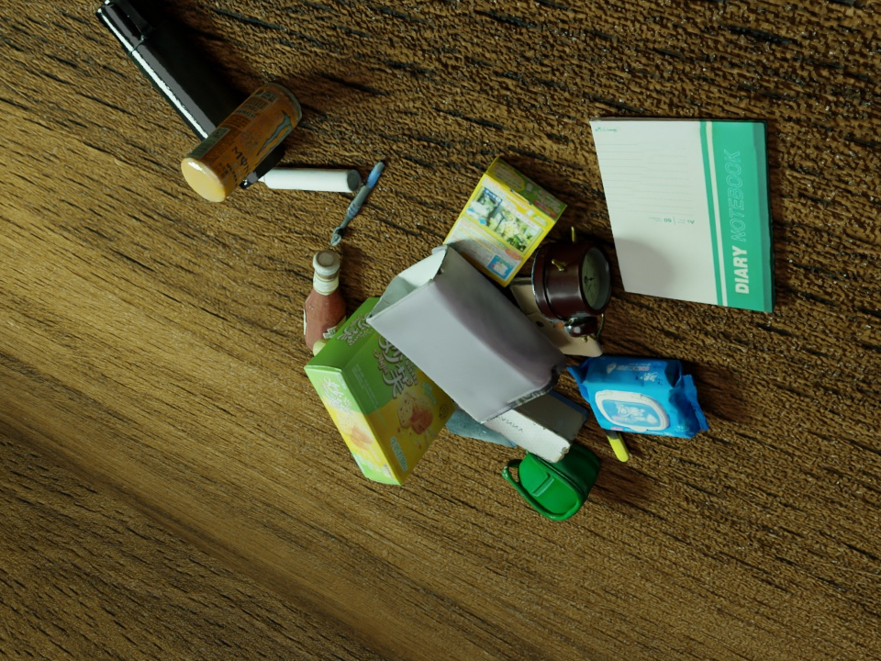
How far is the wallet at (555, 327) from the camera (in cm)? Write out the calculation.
Edges: (510, 284), (596, 357)
Actual span parallel to the image plane ≈ 12.9 cm
Span in the image = √((596 − 510)² + (357 − 284)²) = 113 px
Focal length ≈ 840 px
Distance from the camera = focal length × actual span / span in the image = 840 × 12.9 / 113 = 95.9 cm
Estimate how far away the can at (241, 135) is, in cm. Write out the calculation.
Edges: (193, 189), (292, 93)
Actual span parallel to the image plane ≈ 14.9 cm
Span in the image = √((292 − 193)² + (189 − 93)²) = 138 px
Distance from the camera = focal length × actual span / span in the image = 840 × 14.9 / 138 = 90.7 cm
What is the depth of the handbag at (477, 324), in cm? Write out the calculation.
Edges: (401, 272), (538, 397)
Actual span parallel to the image plane ≈ 21.5 cm
Span in the image = √((538 − 401)² + (397 − 272)²) = 185 px
Distance from the camera = focal length × actual span / span in the image = 840 × 21.5 / 185 = 97.6 cm
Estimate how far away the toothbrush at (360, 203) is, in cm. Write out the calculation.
Edges: (383, 161), (331, 245)
Actual span parallel to the image plane ≈ 11.9 cm
Span in the image = √((383 − 331)² + (245 − 161)²) = 99 px
Distance from the camera = focal length × actual span / span in the image = 840 × 11.9 / 99 = 101.0 cm
